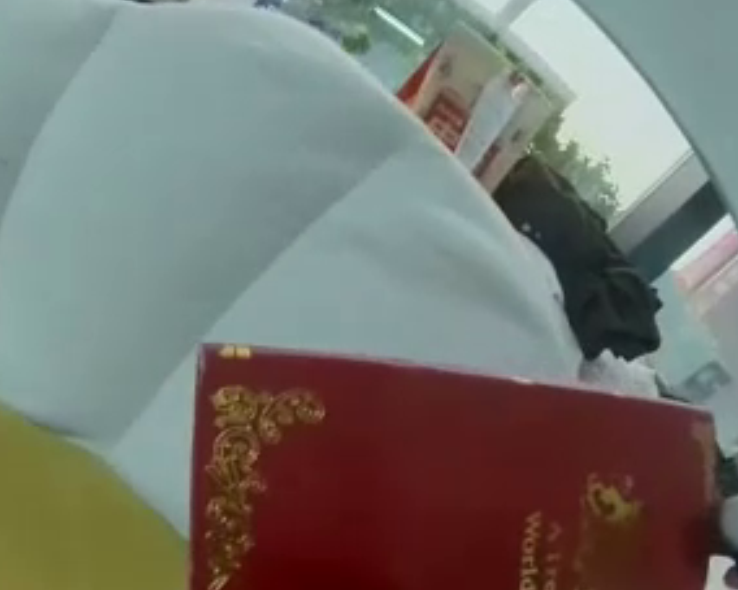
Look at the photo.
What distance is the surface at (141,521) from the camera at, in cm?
around 19.5cm

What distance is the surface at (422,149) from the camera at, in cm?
around 31.4cm

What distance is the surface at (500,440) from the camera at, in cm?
around 10.7cm

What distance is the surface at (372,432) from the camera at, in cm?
around 10.0cm

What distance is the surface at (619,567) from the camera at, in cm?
around 10.0cm

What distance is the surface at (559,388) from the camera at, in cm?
around 11.6cm

